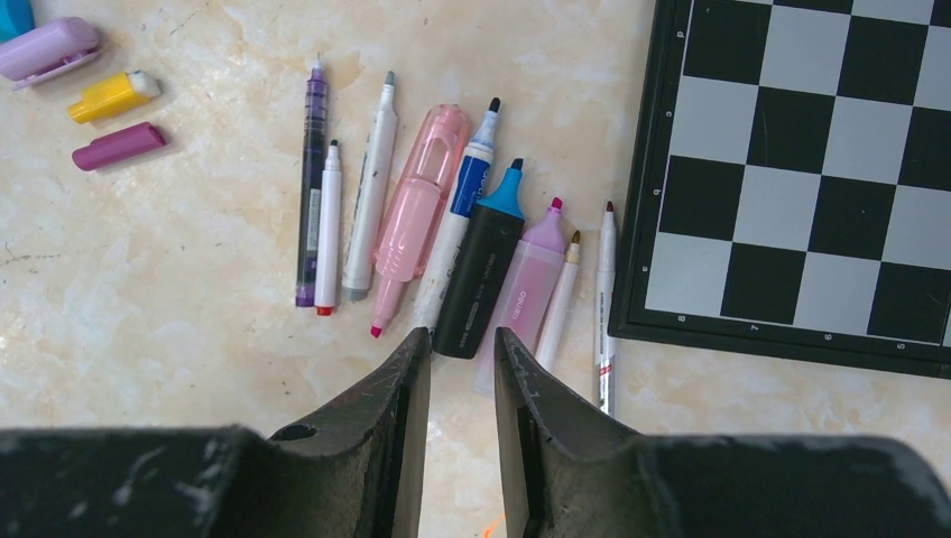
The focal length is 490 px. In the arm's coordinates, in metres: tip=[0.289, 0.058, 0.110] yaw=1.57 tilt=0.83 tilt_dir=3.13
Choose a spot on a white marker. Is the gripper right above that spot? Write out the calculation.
White marker: at (378, 157)
Going straight down, the gripper lands at: (463, 308)
Gap right in the image ≈ -0.041 m
Gap up in the image ≈ 0.071 m
Image right, in the arm's axes = (cos(yaw), sin(yaw)) = (cos(1.57), sin(1.57)) = (0.001, 1.000)
Image up, in the arm's axes = (-sin(yaw), cos(yaw)) = (-1.000, 0.001)
Move = gap right * image right + gap up * image up = -0.041 * (0.001, 1.000) + 0.071 * (-1.000, 0.001) = (-0.071, -0.041) m
New position = tip + move = (0.289, 0.058) + (-0.071, -0.041) = (0.218, 0.017) m
Length of the move = sqrt((-0.071)^2 + (-0.041)^2) = 0.082 m
Lined up (within 0.02 m)? 0.082 >= 0.02, so no
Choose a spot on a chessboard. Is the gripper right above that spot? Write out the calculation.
Chessboard: at (784, 249)
Going straight down, the gripper lands at: (463, 308)
Gap right in the image ≈ 0.150 m
Gap up in the image ≈ 0.030 m
Image right, in the arm's axes = (cos(yaw), sin(yaw)) = (cos(1.57), sin(1.57)) = (0.001, 1.000)
Image up, in the arm's axes = (-sin(yaw), cos(yaw)) = (-1.000, 0.001)
Move = gap right * image right + gap up * image up = 0.150 * (0.001, 1.000) + 0.030 * (-1.000, 0.001) = (-0.030, 0.150) m
New position = tip + move = (0.289, 0.058) + (-0.030, 0.150) = (0.259, 0.208) m
Length of the move = sqrt((-0.030)^2 + 0.150^2) = 0.153 m
Lined up (within 0.02 m)? 0.153 >= 0.02, so no
